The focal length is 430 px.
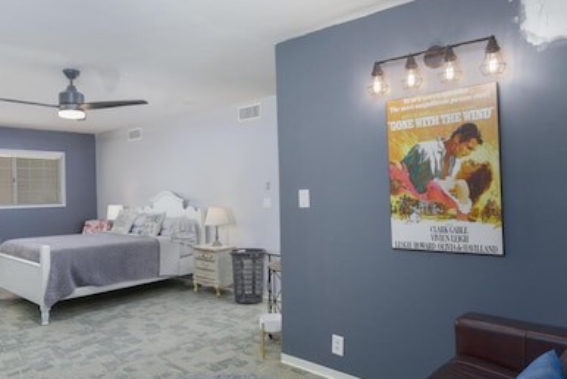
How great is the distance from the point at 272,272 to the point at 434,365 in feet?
7.00

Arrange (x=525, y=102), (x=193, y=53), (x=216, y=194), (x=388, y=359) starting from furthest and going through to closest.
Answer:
1. (x=216, y=194)
2. (x=193, y=53)
3. (x=388, y=359)
4. (x=525, y=102)

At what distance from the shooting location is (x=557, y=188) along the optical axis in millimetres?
2235

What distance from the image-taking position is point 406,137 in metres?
2.62

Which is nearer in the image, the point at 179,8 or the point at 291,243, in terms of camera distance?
the point at 179,8

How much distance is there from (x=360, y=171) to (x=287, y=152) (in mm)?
612

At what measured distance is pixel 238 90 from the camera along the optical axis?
483 centimetres

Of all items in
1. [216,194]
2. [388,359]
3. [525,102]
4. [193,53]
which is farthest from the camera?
[216,194]

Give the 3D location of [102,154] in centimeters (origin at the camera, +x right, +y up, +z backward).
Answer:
(-329, 62, -749)

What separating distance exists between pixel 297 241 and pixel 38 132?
18.4 ft

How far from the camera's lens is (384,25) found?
8.99ft

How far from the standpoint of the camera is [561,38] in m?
2.21

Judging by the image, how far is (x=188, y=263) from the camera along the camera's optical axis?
5.69 meters

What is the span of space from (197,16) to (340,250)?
1768mm

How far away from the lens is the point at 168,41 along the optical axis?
3.13m

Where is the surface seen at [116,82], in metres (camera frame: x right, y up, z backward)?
(-1.68, 1.06, -4.18)

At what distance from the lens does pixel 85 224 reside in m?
6.79

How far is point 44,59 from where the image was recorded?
3338 mm

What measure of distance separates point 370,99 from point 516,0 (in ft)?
2.81

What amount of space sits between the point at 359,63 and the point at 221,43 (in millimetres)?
1077

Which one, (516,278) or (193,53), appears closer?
(516,278)

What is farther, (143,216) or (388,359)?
(143,216)

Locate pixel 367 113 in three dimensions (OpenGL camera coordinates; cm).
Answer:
(51, 47, -280)
